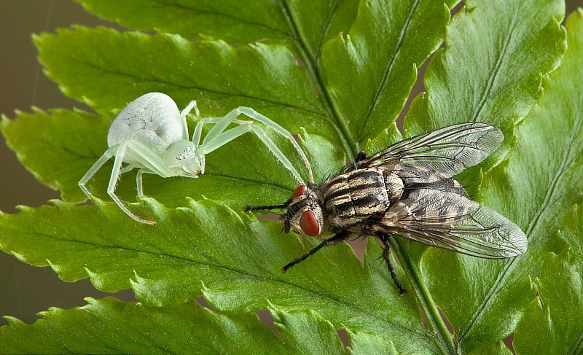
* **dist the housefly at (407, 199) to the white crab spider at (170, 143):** 0.6 inches
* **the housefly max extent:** 0.5 inches
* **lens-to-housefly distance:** 1.6 inches
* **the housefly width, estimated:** 0.3 inches
